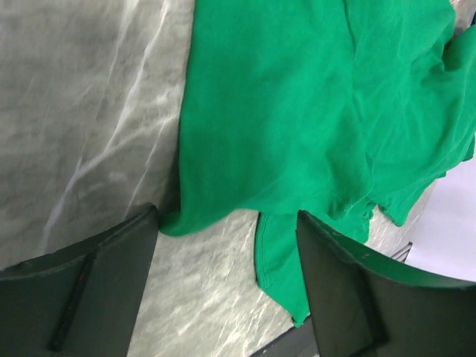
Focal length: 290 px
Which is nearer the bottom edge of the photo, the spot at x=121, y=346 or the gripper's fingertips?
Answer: the spot at x=121, y=346
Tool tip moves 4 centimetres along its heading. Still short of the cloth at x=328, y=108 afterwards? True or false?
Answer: true
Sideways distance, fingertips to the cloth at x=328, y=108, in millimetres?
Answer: 68 to the right
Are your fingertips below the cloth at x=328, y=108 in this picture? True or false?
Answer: true
